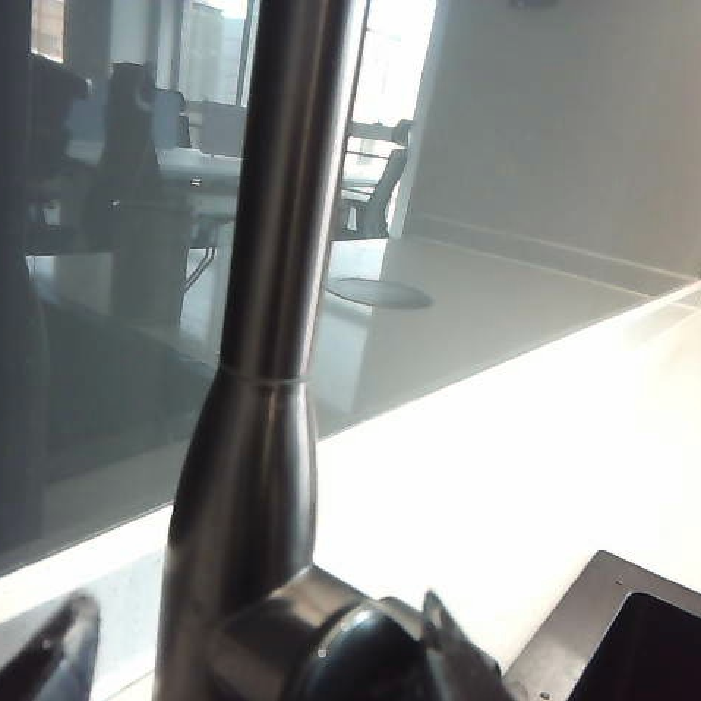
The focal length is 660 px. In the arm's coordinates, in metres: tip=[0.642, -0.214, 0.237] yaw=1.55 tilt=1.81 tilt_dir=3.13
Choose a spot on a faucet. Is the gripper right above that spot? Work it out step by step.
Faucet: pixel (264, 293)
Spot straight below the gripper: below the picture
Offset right in the picture ~ -0.002 m
Offset up in the picture ~ 0.013 m
Picture right, in the arm's axes = (cos(yaw), sin(yaw)) = (cos(1.55), sin(1.55)) = (0.021, 1.000)
Picture up, in the arm's axes = (-sin(yaw), cos(yaw)) = (-1.000, 0.021)
Move = offset right * picture right + offset up * picture up = -0.002 * (0.021, 1.000) + 0.013 * (-1.000, 0.021) = (-0.013, -0.002) m
Goal = tip + move = (0.642, -0.214) + (-0.013, -0.002) = (0.629, -0.216) m
Distance to move = sqrt((-0.013)**2 + (-0.002)**2) = 0.013 m
Lined up (within 0.02 m)? 0.013 < 0.02, so yes
